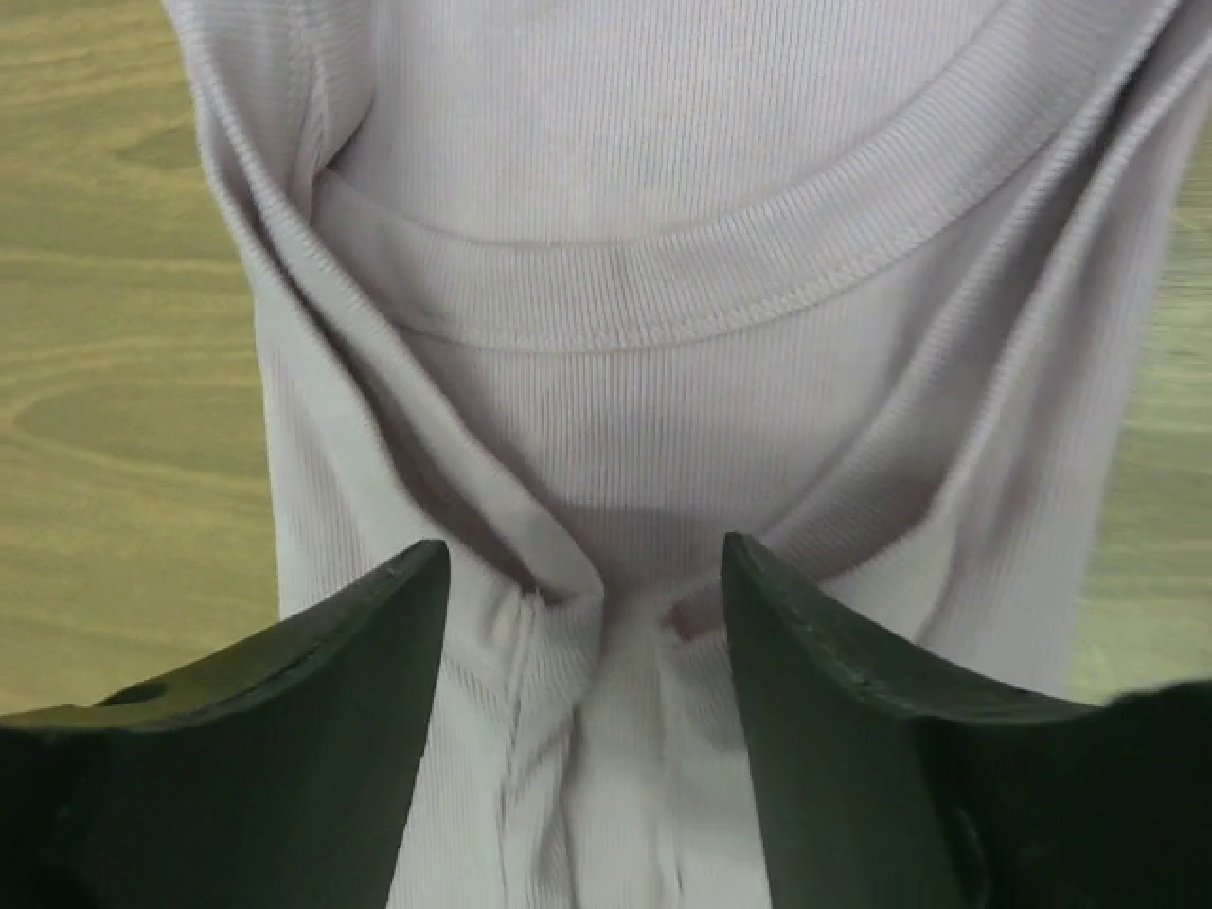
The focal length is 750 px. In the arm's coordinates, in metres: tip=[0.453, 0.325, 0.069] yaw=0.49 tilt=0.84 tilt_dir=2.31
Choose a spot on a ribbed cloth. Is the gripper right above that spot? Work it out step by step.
Ribbed cloth: pixel (625, 283)
Where the gripper would land: (621, 532)
Error right in the picture ≈ 0.002 m
Error up in the picture ≈ 0.058 m
Picture right, in the arm's axes = (cos(yaw), sin(yaw)) = (cos(0.49), sin(0.49)) = (0.882, 0.471)
Picture up, in the arm's axes = (-sin(yaw), cos(yaw)) = (-0.471, 0.882)
Move = error right × picture right + error up × picture up = 0.002 × (0.882, 0.471) + 0.058 × (-0.471, 0.882) = (-0.026, 0.052) m
Goal = tip + move = (0.453, 0.325) + (-0.026, 0.052) = (0.427, 0.377) m
Length of the move = √((-0.026)² + 0.052²) = 0.058 m
Lined up (within 0.02 m)? 0.058 ≥ 0.02, so no
